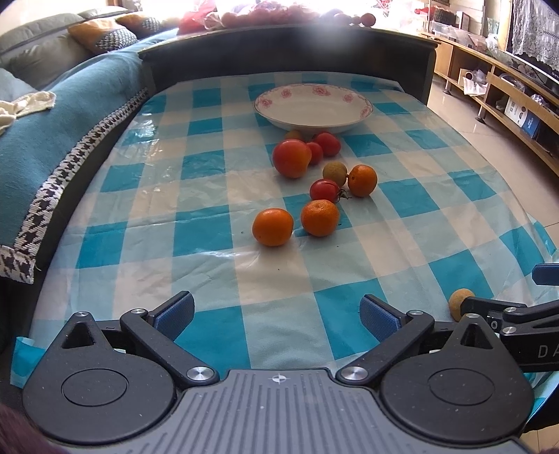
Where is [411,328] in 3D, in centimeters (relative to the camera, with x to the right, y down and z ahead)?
(4.6, 3.2, 7.8)

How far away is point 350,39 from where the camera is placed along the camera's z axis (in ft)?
1.326

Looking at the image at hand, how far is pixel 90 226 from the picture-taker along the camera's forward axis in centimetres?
23.8

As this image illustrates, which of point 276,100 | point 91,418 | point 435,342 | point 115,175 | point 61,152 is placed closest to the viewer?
point 91,418

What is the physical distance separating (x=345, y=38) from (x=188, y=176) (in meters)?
0.418

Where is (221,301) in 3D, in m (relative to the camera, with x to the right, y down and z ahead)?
(-0.044, 0.050, 0.193)

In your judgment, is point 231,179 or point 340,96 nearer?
point 231,179

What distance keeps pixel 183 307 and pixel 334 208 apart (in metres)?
0.149

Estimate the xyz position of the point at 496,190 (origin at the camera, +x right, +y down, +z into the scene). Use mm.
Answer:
(294, -63, 258)

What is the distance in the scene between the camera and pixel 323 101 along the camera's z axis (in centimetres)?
41.3

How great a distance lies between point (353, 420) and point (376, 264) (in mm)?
183

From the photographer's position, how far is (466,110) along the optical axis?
1128mm

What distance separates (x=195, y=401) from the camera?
47 millimetres

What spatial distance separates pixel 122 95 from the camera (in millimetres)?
383

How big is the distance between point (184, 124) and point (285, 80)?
228 millimetres

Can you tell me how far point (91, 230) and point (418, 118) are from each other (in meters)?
0.524

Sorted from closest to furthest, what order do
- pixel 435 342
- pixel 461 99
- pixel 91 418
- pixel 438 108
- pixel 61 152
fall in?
pixel 91 418 < pixel 435 342 < pixel 61 152 < pixel 438 108 < pixel 461 99

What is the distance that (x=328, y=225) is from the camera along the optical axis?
0.726ft

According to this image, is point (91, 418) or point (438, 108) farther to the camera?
point (438, 108)

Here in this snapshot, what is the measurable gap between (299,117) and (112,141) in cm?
30.9

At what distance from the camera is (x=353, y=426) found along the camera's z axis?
4.0 centimetres

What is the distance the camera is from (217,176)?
0.294 m

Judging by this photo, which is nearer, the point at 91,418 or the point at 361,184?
the point at 91,418
